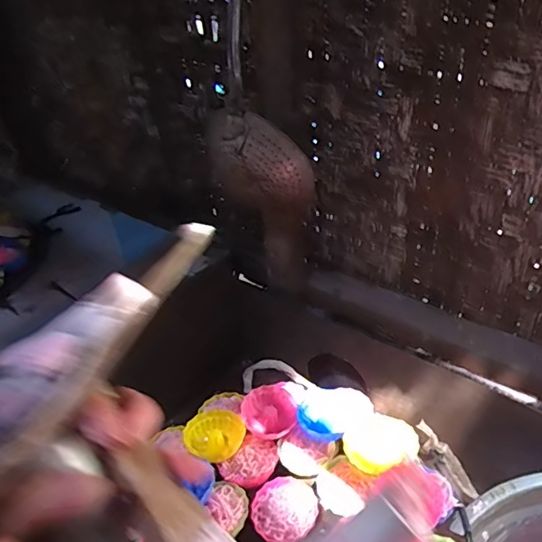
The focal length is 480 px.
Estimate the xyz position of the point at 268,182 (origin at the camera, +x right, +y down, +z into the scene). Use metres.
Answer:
(-0.002, -0.126, 0.698)

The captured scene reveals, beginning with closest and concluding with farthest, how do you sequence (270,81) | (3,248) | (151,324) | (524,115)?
1. (524,115)
2. (270,81)
3. (3,248)
4. (151,324)

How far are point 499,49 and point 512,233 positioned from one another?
255mm

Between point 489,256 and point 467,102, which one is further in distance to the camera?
point 489,256

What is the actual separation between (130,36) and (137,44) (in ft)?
0.069

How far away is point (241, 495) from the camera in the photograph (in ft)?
1.531

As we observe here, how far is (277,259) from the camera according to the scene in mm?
855

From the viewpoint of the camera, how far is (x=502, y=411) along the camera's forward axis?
0.618 meters

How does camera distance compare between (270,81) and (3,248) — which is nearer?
(270,81)

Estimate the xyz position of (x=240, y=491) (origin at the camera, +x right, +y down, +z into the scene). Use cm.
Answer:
(-2.8, 21.5, 47.1)

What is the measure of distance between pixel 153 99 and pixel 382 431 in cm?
86.7

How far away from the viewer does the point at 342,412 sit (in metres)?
0.526

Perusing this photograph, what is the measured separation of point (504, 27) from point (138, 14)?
67.8 centimetres

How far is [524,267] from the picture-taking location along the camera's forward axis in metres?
0.702

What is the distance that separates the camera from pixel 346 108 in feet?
2.597

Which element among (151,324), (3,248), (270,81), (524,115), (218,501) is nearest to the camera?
(218,501)

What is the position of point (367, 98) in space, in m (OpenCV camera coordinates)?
(0.153, -0.270, 0.754)

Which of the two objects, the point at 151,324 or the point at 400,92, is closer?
the point at 400,92

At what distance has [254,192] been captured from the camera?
74.6cm

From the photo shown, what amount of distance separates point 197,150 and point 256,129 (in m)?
0.422

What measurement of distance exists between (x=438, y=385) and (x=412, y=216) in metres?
0.289

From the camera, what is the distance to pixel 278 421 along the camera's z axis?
1.715ft

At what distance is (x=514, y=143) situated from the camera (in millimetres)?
641
